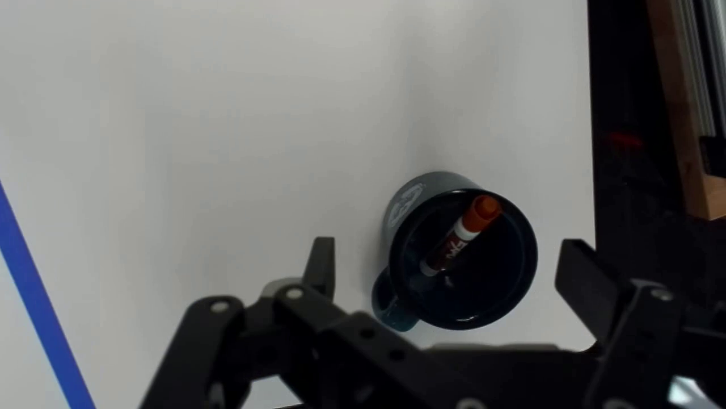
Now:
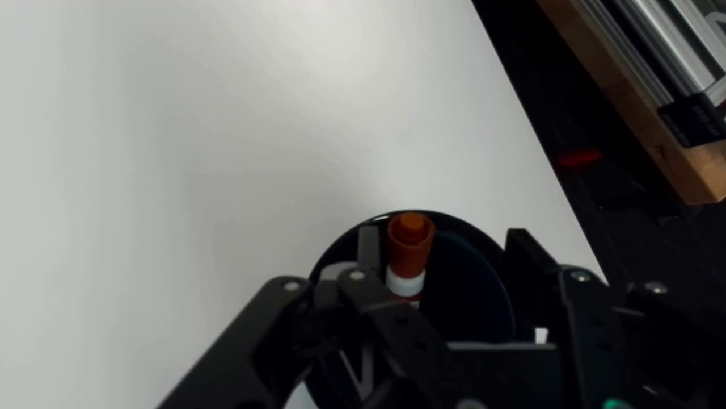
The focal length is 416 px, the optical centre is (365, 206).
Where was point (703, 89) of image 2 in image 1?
out of view
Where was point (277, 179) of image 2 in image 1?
[384, 121]
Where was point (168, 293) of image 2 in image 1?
[291, 181]
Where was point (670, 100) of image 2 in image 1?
[713, 133]
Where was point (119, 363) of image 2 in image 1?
[252, 218]
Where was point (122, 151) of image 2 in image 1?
[278, 70]
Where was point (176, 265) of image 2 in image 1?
[300, 164]
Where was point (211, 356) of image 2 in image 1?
on the gripper
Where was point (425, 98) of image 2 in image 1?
[516, 84]
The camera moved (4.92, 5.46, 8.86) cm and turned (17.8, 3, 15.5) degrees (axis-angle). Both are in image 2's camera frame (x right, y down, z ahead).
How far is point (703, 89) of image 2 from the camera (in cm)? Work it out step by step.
In image 1: out of view, so can't triangulate
Depth by eye: about 28.2 cm
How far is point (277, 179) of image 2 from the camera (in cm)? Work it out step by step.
In image 1: (384, 121)
Lens distortion: small
With the camera's turn undone = (384, 121) rotated by (-17.8, -3, -15.5) degrees = (356, 251)
Disparity in x = 356 - 277 = 79 px
Pixels from centre = 356 - 365 = -9 px
Depth = (focal length * move right - pixels from centre * move ahead) / disparity = (416 * 4.92 - (-9) * 8.86) / 79 = (2046.72 - (-79.74)) / 79 = 2126.46 / 79 = 26.9 cm
